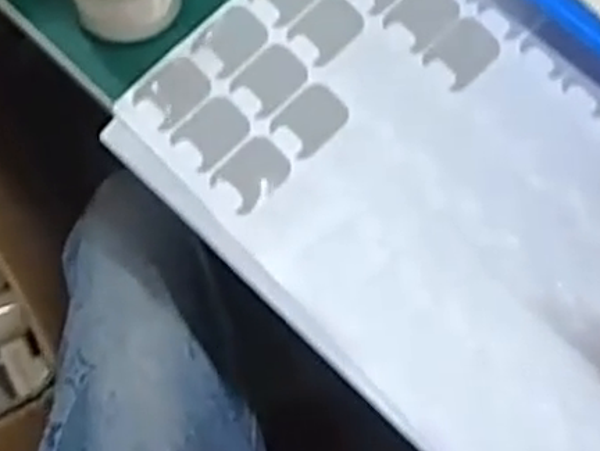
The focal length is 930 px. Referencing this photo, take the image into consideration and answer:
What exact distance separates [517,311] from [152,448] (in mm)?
272

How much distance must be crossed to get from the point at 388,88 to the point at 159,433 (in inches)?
11.17

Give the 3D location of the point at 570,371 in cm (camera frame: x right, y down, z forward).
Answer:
(11.5, 6.1, 41.4)

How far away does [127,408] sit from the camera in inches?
23.27

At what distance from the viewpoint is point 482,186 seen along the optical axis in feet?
1.391

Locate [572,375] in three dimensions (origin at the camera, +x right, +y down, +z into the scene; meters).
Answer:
(0.116, 0.063, 0.414)

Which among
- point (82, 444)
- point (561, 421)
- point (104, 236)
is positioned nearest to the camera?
point (561, 421)

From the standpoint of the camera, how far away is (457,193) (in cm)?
42.3

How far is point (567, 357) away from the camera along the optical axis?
0.415m

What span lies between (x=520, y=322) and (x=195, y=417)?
0.871 ft

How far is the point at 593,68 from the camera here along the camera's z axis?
1.425ft

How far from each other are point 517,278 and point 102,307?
0.978 ft

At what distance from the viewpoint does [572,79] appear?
43.5cm

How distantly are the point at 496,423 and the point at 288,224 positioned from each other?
0.399 feet

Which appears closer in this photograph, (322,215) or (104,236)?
(322,215)

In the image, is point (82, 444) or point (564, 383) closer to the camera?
point (564, 383)

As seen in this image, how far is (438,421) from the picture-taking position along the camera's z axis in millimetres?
409

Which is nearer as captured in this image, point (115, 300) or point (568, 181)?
point (568, 181)

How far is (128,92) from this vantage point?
1.387 feet

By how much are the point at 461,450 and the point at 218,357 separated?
0.837ft

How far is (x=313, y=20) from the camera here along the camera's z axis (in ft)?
1.426

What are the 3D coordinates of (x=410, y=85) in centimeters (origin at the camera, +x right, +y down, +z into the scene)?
(5.1, -6.5, 43.0)

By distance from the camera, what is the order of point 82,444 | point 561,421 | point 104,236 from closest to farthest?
point 561,421 < point 82,444 < point 104,236
